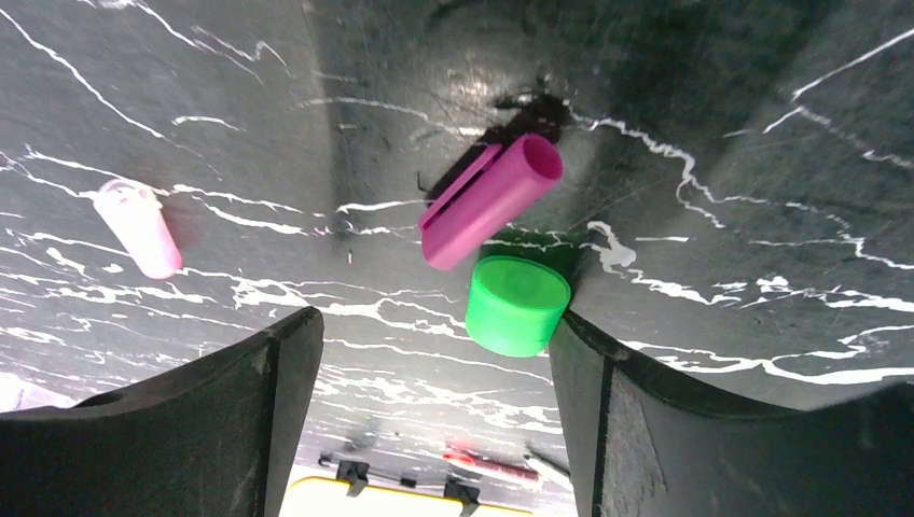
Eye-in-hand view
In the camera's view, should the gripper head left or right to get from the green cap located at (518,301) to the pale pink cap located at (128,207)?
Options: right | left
left
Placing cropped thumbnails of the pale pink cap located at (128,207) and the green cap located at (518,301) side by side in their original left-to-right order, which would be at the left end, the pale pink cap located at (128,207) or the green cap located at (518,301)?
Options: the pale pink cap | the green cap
the pale pink cap
